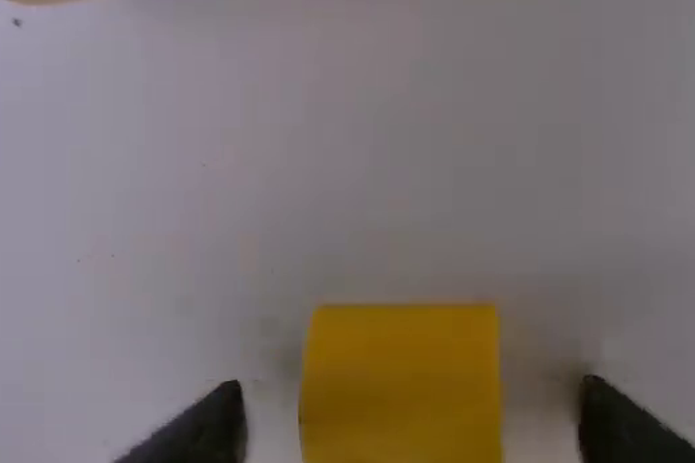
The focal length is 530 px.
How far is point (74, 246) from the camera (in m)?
0.093
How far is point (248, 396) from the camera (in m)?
0.108
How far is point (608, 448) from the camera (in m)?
0.079
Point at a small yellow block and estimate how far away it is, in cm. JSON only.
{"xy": [399, 385], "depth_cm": 7.8}
